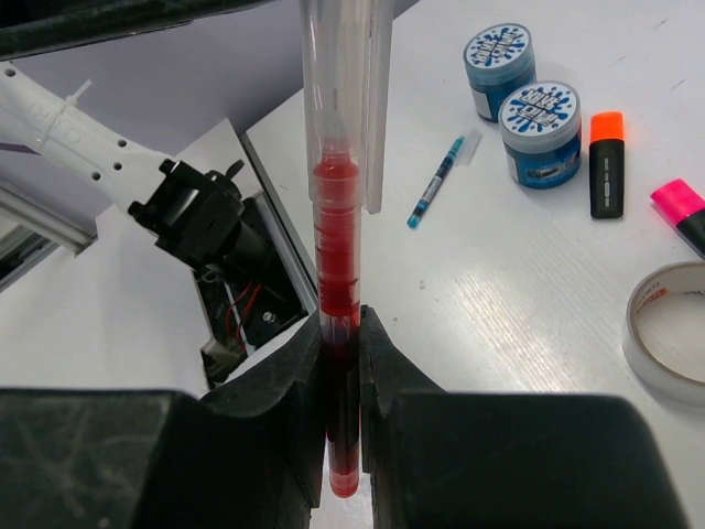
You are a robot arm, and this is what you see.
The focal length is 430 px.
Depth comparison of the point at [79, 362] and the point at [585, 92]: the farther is the point at [79, 362].
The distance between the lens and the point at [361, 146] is 8.0 centimeters.
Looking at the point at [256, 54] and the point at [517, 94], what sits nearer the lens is the point at [517, 94].
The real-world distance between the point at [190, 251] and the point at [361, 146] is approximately 34.1 centimeters.
